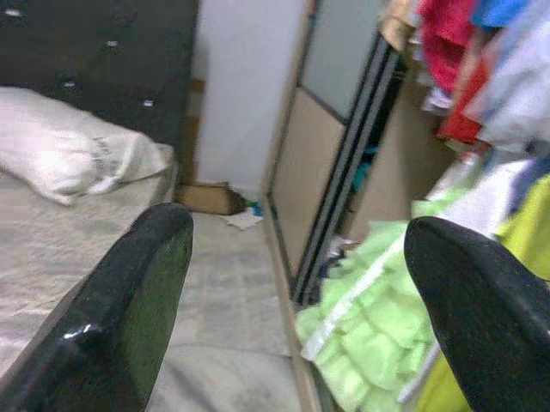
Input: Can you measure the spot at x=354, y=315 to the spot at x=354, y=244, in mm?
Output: Somewhere around 383 mm.
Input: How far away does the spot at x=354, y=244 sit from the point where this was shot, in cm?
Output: I'd say 114.1 cm.
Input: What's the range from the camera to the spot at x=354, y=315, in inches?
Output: Maybe 31.0 in.
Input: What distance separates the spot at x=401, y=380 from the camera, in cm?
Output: Looks like 68.2 cm.
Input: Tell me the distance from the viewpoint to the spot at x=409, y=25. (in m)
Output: It's roughly 0.770 m from the lens.
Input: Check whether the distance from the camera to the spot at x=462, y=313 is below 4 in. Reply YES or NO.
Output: YES.
